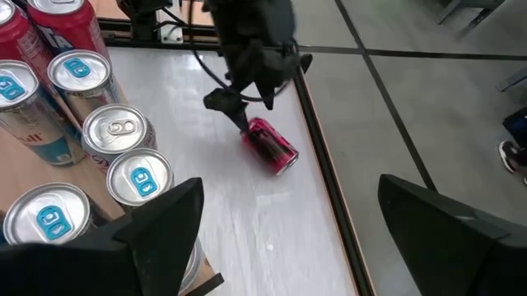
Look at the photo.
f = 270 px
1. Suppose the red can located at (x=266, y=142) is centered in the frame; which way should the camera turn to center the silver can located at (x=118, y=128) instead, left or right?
Left.
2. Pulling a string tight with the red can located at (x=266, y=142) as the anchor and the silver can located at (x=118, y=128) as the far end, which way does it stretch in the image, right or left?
Left.
